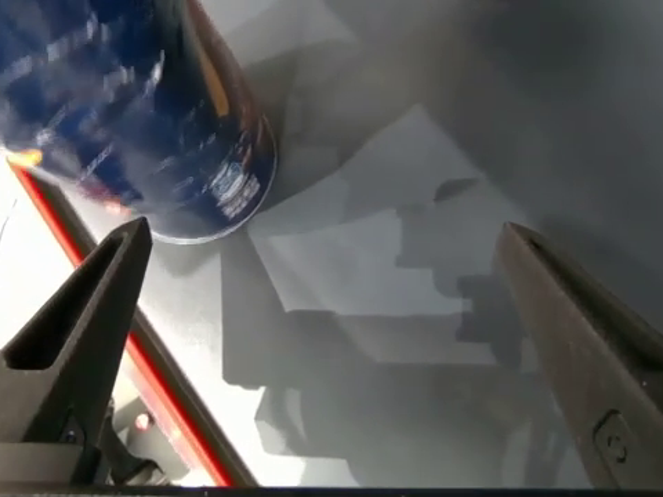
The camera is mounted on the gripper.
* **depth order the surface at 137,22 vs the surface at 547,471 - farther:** The surface at 547,471.
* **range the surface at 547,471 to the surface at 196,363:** 5.5 inches.
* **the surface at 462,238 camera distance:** 7.3 inches.
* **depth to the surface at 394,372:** 7.1 inches.
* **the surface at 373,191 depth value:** 7.6 inches.
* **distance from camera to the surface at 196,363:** 7.2 inches.
